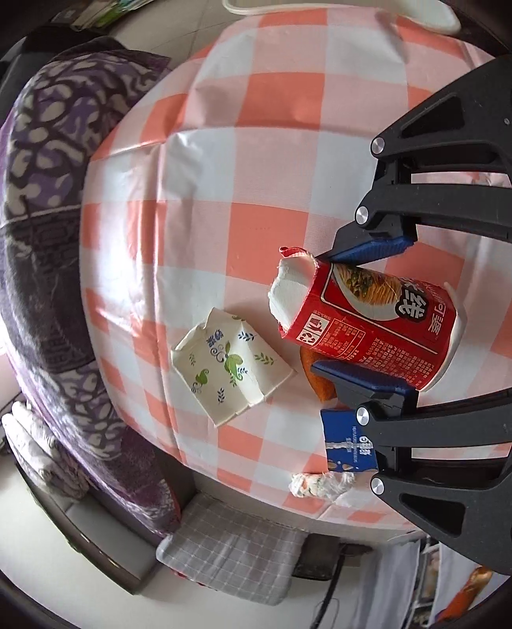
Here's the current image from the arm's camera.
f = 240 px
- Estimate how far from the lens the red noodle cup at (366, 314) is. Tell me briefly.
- Its depth is about 93 millimetres.
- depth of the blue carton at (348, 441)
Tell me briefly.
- Roughly 179 millimetres.
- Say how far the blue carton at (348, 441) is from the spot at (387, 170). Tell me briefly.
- approx 200 millimetres
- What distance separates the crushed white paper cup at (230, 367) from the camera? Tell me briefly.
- It's about 185 millimetres away.
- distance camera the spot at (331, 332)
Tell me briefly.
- Close to 98 millimetres.
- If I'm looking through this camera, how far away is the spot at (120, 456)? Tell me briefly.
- Looks like 460 millimetres.
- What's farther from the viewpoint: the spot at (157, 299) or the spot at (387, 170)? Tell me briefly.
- The spot at (157, 299), by depth.
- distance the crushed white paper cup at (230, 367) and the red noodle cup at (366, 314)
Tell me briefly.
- I get 120 millimetres.
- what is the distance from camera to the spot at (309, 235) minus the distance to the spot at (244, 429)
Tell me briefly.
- Approximately -96 millimetres.
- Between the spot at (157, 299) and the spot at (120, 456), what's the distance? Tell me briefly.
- roughly 513 millimetres
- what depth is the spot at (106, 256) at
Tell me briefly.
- Estimated at 226 millimetres.
